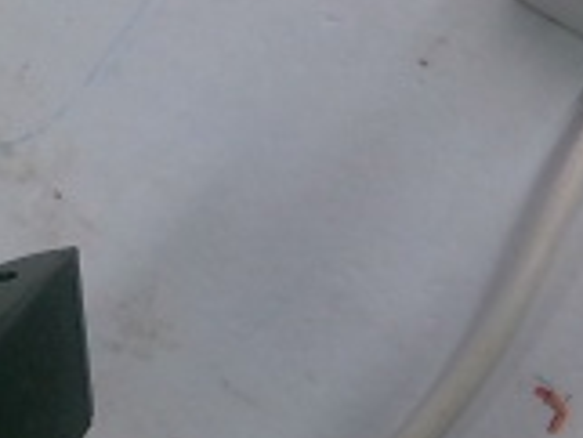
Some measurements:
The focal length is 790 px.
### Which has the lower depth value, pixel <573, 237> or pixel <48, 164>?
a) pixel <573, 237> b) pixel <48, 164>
a)

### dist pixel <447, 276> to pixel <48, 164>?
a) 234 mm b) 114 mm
b)

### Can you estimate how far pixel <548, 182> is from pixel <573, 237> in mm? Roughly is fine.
15 mm.

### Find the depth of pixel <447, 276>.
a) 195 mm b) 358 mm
a)

